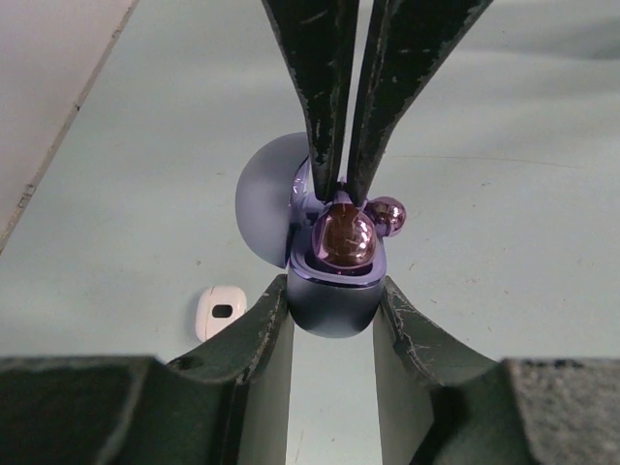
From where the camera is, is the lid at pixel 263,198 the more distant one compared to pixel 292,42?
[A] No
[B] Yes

[B]

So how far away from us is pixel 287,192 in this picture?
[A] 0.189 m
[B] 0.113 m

[B]

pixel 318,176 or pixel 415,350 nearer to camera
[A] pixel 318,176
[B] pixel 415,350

[B]

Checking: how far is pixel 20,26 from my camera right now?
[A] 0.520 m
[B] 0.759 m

[A]

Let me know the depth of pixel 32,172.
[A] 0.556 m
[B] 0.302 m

[A]

